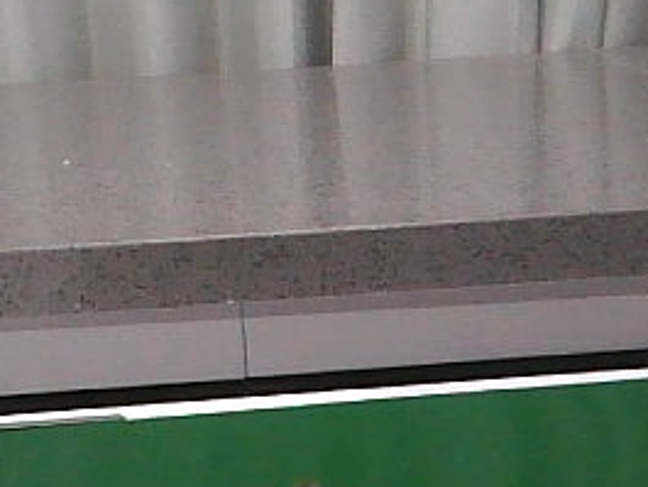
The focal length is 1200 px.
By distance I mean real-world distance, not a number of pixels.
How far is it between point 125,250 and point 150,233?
20 millimetres

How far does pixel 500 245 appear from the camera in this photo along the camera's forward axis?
2.167 feet

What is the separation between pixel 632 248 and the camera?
66.8 cm

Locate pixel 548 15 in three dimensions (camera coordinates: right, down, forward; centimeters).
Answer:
(23.5, -23.8, 128.6)

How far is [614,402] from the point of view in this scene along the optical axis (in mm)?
486

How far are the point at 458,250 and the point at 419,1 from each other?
2.149 feet

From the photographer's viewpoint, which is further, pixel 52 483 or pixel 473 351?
pixel 473 351

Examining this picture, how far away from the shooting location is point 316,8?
1265mm

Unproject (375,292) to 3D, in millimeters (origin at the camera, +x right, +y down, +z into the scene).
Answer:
(28, 27, 665)

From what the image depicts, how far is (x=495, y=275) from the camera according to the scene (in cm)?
66.8

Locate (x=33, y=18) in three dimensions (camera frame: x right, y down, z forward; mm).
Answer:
(-293, -226, 1210)

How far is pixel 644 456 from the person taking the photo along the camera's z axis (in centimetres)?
43.8

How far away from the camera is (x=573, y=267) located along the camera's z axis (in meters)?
0.67

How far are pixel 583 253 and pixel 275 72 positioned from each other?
0.64m

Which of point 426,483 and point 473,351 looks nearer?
point 426,483

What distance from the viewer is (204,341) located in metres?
0.68

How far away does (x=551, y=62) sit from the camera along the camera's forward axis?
1201 mm

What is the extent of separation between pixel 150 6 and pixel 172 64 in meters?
0.06

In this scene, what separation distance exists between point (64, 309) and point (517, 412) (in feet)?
0.93

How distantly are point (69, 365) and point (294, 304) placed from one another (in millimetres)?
133
